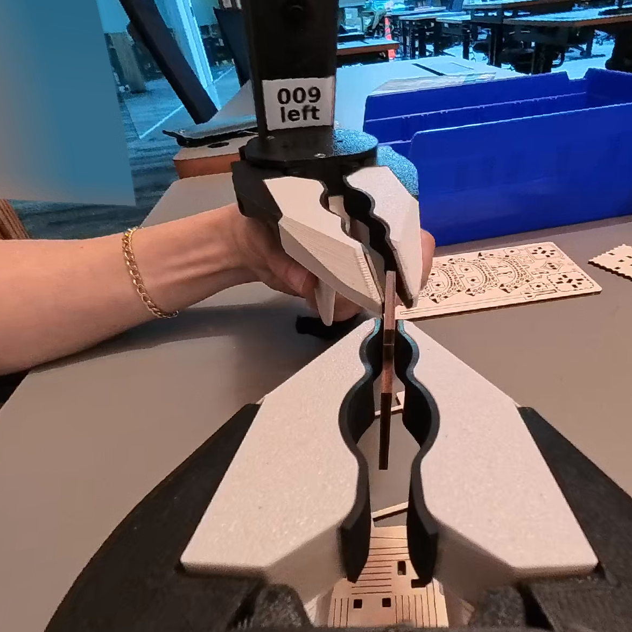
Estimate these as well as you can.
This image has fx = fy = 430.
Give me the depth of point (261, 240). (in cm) 27.2
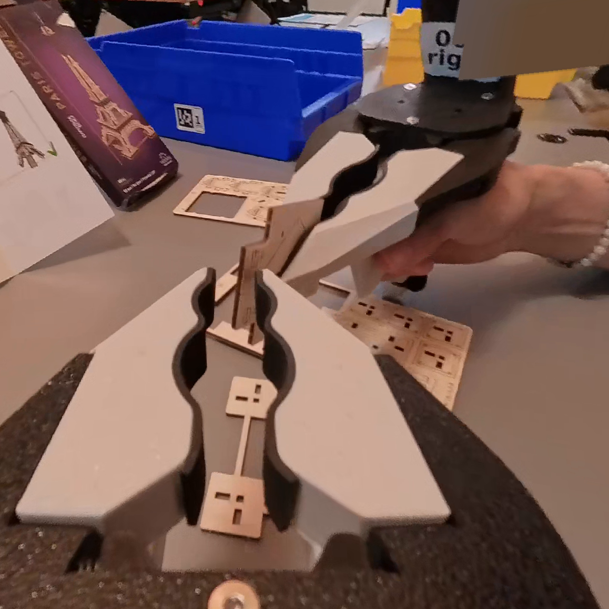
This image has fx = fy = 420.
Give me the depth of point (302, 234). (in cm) 17.3
